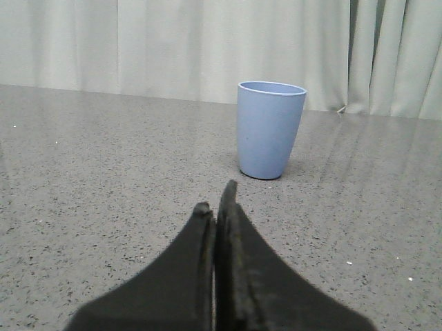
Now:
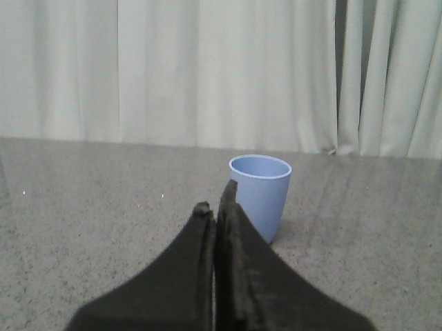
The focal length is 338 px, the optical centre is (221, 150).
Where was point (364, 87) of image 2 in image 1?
[378, 41]
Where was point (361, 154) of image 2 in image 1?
[371, 112]
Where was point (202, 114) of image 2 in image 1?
[206, 66]
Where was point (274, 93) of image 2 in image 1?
[283, 44]
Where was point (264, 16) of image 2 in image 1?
out of view
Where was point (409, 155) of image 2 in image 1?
[420, 115]
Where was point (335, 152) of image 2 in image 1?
[344, 110]
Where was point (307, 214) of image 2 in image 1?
[318, 155]
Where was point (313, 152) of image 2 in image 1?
[322, 110]
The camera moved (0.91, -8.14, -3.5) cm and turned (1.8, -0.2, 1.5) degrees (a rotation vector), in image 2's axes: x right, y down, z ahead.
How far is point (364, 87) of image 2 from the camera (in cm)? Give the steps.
Match in image 1: (378, 41)
Lens distortion: small
Corrected for the turn = (378, 41) rotated by (-1.8, 0.2, -1.5) degrees = (375, 48)
Disparity in y = 48 − 87 = -39 px
Pixels from centre = 48 − 150 = -102 px
Depth = (focal length × move down − pixels from centre × move ahead) / disparity = (338 × (-8.14) − (-102) × (-3.5)) / (-39) = (-2751.32 − 357) / (-39) = -3108.32 / (-39) = 79.7 cm
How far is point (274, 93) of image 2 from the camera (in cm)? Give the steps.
Match in image 1: (283, 44)
Lens distortion: small
Corrected for the turn = (283, 44) rotated by (-1.8, 0.2, -1.5) degrees = (281, 54)
Disparity in y = 54 − 93 = -39 px
Pixels from centre = 54 − 150 = -96 px
Depth = (focal length × move down − pixels from centre × move ahead) / disparity = (338 × (-8.14) − (-96) × (-3.5)) / (-39) = (-2751.32 − 336) / (-39) = -3087.32 / (-39) = 79.2 cm
